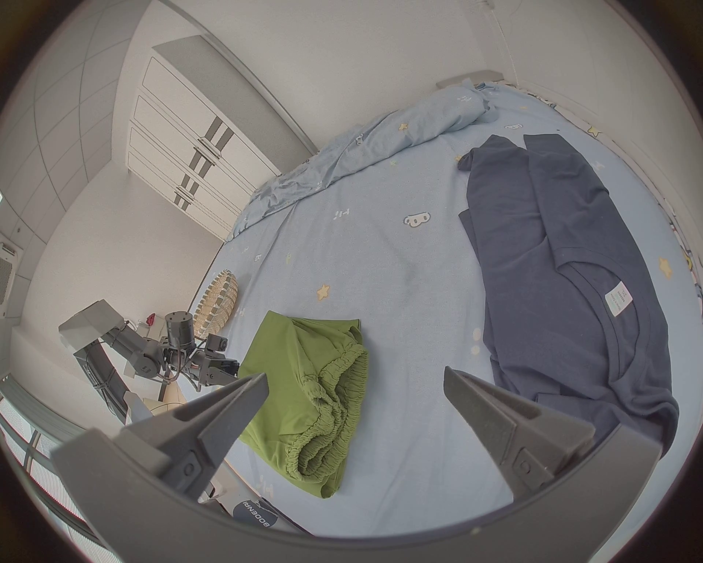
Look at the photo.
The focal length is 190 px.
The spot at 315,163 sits 29.8 inches from the camera.
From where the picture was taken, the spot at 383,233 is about 14.9 inches away.
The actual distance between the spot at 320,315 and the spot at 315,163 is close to 28.3 inches.
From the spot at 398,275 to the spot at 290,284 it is 11.2 inches.
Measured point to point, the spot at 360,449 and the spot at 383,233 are 14.5 inches apart.
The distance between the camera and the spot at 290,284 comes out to 18.5 inches.
